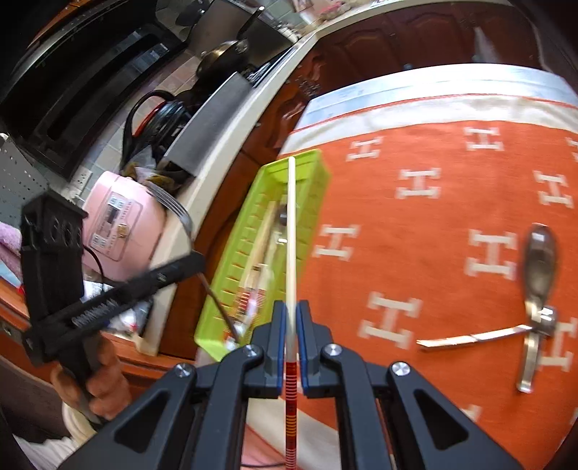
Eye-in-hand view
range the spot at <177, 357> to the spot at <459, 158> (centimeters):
56.4
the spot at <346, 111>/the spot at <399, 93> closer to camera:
spot at <399, 93>
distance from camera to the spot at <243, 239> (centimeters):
32.6
